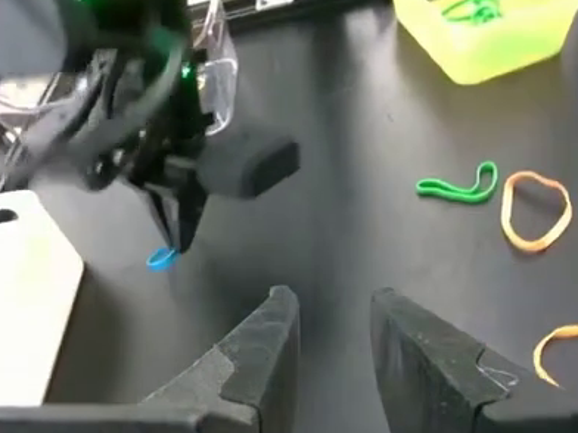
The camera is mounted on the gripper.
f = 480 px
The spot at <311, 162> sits 18in from the camera.
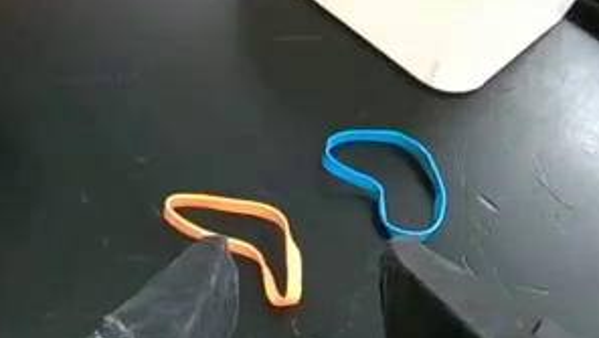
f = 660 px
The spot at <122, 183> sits 12in from the camera.
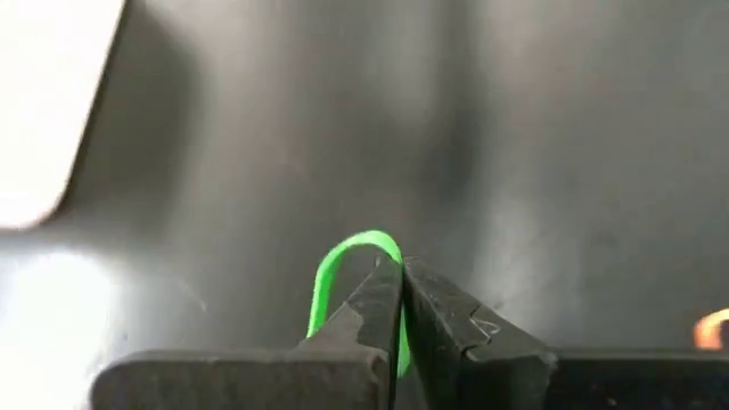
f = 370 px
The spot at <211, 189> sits 8in from the camera.
